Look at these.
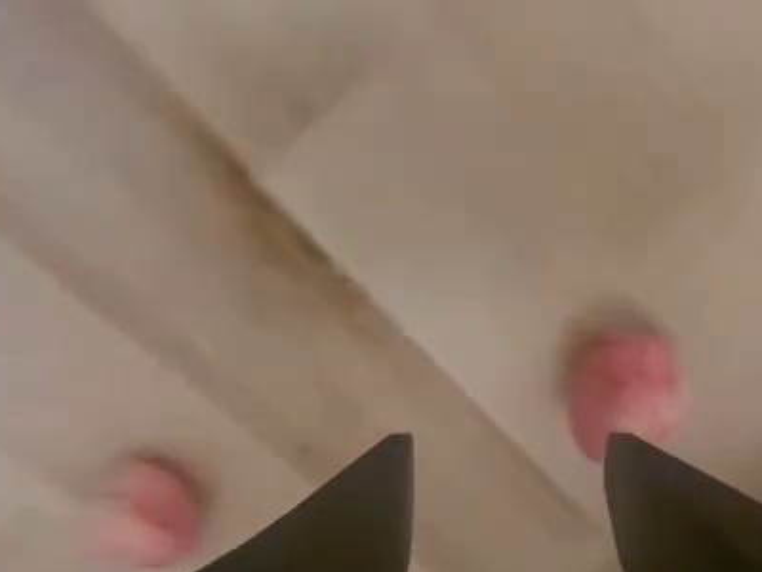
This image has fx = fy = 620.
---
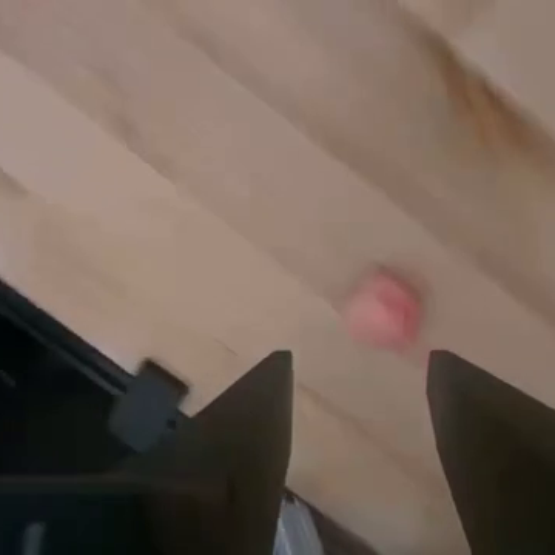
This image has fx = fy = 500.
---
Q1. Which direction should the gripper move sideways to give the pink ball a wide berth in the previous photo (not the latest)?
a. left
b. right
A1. a. left

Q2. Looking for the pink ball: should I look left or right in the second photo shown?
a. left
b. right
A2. b. right

